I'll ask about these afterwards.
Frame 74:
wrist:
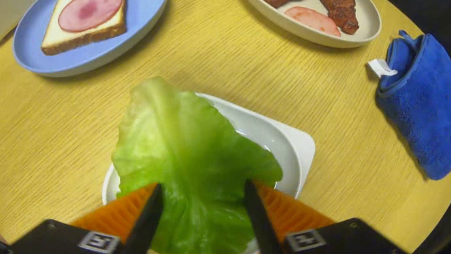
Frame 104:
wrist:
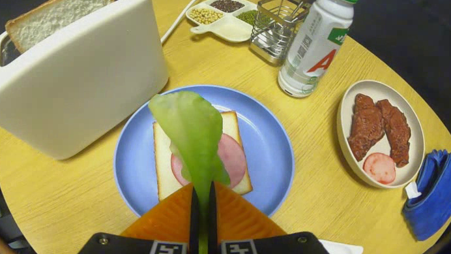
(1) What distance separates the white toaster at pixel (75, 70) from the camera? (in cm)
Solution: 14.6
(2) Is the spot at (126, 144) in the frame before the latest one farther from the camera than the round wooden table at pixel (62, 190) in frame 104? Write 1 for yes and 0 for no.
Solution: 0
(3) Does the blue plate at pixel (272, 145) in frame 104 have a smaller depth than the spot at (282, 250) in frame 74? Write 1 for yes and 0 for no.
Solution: 0
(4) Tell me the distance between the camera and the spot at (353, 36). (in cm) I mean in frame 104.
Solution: 45.6
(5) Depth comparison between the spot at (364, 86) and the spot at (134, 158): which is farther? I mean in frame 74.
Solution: spot at (364, 86)
